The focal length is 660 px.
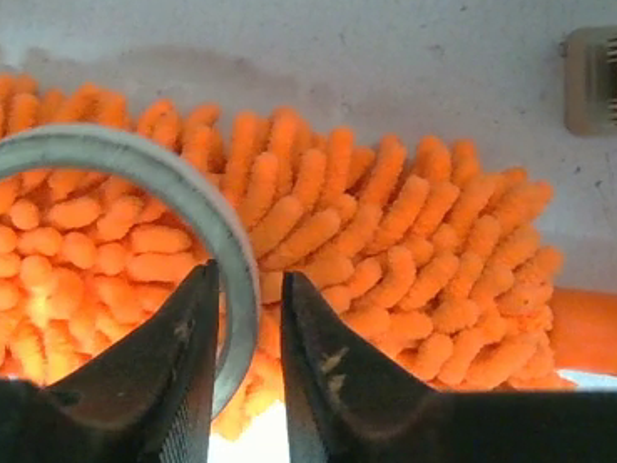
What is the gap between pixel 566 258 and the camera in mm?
216

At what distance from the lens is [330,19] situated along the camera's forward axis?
0.649 ft

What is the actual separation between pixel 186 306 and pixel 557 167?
5.50 inches

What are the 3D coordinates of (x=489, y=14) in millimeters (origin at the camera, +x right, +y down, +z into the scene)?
(54, -65, 200)

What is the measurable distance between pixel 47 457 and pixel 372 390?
0.052m

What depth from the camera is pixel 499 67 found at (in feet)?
0.668

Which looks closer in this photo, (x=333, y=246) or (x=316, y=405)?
(x=316, y=405)

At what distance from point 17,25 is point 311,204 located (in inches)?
4.25

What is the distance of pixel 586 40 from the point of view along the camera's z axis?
19.6cm

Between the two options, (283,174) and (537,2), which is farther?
(537,2)

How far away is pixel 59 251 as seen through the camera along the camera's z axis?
166 mm

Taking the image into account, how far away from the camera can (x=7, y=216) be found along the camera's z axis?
16.4 cm

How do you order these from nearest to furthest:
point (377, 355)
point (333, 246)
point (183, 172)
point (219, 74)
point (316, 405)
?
point (316, 405), point (377, 355), point (183, 172), point (333, 246), point (219, 74)

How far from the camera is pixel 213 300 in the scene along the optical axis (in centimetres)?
12.7

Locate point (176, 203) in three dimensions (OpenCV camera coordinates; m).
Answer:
(-0.030, -0.006, 0.146)

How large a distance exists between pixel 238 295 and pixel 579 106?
0.396ft

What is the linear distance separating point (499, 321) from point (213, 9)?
0.394ft

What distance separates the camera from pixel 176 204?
0.481ft

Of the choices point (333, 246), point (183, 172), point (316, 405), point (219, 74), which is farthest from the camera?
point (219, 74)

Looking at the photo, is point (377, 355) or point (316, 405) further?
point (377, 355)

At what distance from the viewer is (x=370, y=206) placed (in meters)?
0.171

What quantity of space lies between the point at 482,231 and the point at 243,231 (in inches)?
2.53

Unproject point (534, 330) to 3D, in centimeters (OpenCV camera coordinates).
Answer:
(5.9, 2.6, 18.0)
